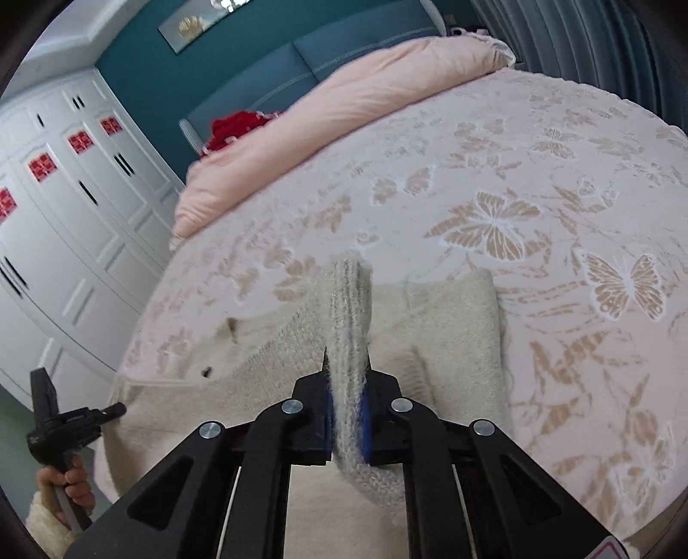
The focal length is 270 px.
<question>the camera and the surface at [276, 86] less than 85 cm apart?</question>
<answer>No.</answer>
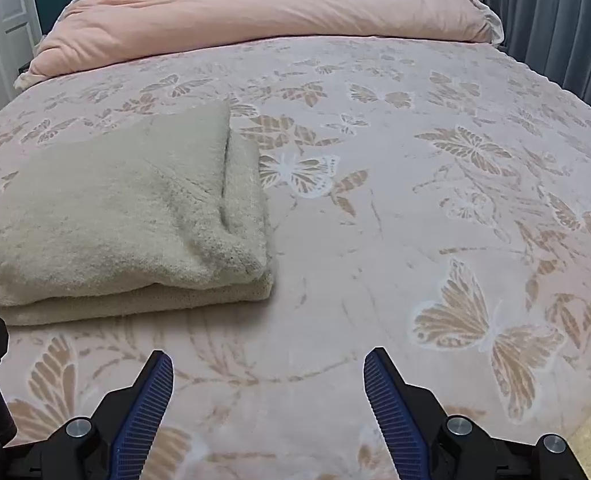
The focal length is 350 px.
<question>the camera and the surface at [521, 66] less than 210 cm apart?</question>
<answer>Yes.</answer>
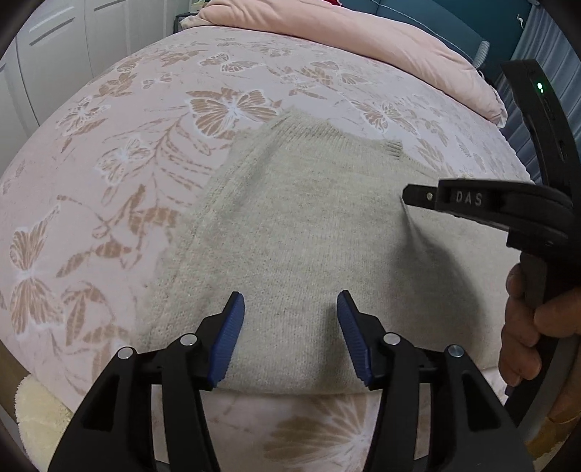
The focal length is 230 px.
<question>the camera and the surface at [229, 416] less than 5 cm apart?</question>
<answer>No.</answer>
